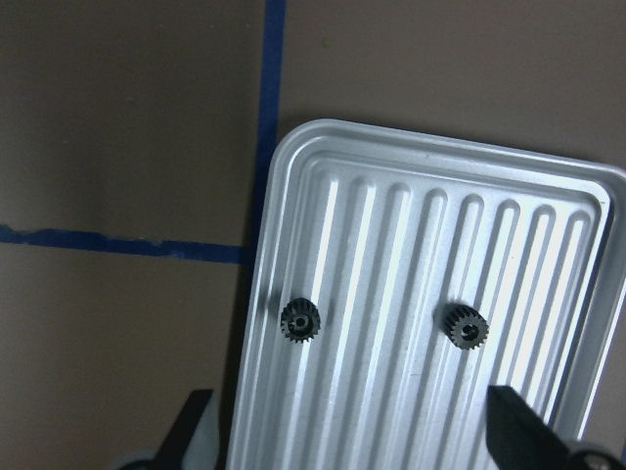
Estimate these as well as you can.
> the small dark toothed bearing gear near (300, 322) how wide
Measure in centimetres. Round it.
My estimate is 2 centimetres.
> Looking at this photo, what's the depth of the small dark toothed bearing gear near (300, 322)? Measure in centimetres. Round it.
24 centimetres or so.
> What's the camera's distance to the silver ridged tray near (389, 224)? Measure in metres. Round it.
0.24 metres or so.
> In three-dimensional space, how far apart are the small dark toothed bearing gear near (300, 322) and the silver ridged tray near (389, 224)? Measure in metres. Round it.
Somewhere around 0.07 metres.
